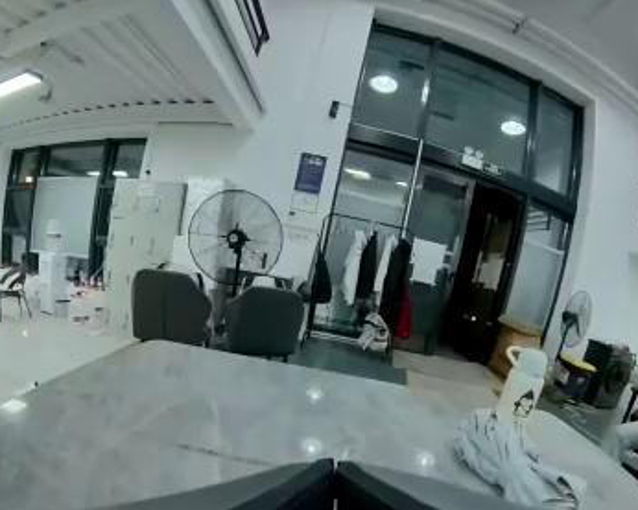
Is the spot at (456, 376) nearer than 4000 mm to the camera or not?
yes
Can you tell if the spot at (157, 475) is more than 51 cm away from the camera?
no
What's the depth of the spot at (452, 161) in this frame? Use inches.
129.7 in
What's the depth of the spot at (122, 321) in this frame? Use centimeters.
278.5 cm
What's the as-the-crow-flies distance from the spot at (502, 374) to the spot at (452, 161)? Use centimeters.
275.0 cm
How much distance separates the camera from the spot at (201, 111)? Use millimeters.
3107 mm
